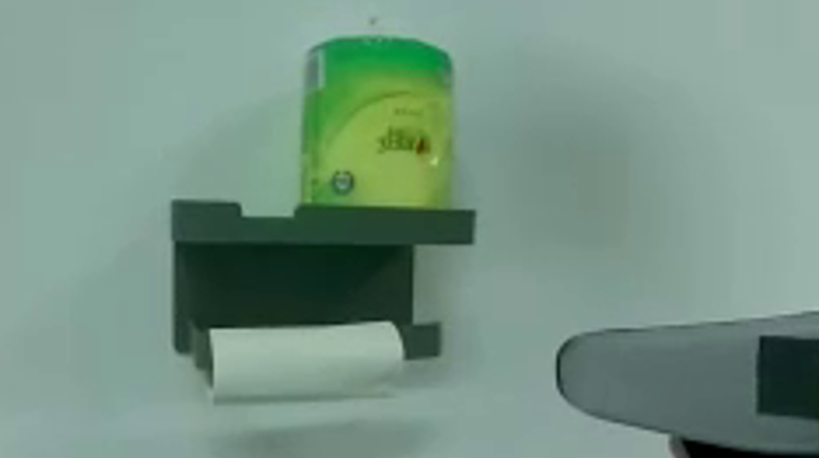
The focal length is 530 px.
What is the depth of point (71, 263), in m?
0.306
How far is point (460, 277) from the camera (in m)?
0.390
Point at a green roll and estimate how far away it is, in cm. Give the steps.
Position in the image: (379, 127)
Edges: (376, 36), (376, 204)
Apparent span = 204 - 36 = 168 px
Actual span ≈ 9.2 cm
Depth = focal length · actual span / apparent span = 530 · 9.2 / 168 = 29.0 cm
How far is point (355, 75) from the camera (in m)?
0.280
